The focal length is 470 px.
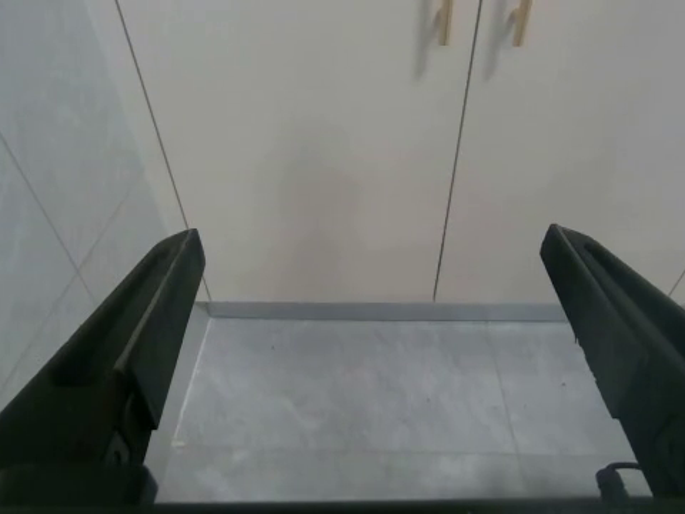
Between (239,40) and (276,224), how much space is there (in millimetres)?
260

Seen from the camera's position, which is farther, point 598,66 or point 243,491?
point 243,491

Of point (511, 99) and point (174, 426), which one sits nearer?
point (511, 99)

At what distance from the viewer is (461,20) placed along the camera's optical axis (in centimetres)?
51.1

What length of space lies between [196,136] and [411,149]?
280 mm

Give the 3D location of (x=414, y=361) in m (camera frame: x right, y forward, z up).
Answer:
(0.129, 0.842, -0.190)

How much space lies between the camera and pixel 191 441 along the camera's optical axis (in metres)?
0.73

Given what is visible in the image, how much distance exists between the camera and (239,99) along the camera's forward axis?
56.8 cm

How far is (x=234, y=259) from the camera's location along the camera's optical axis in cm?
73.9

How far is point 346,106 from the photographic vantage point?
575 millimetres

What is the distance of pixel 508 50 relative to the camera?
0.53m

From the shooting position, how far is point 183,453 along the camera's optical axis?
28.11 inches

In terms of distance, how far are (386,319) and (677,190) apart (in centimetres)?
51.1

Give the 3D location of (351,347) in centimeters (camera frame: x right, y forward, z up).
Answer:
(1.6, 86.2, -16.8)

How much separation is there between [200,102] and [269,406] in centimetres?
48.6

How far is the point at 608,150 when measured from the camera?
61.9cm

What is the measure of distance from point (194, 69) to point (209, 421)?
0.53 m

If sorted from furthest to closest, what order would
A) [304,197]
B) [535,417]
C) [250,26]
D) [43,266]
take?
1. [535,417]
2. [304,197]
3. [250,26]
4. [43,266]

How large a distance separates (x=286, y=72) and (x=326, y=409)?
1.715 ft

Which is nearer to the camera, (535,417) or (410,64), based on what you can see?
(410,64)

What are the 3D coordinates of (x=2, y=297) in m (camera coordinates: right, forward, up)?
(-0.292, 0.393, -0.035)

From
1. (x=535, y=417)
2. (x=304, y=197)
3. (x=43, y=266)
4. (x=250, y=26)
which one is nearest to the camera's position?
(x=43, y=266)

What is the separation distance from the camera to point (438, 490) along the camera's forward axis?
684 millimetres
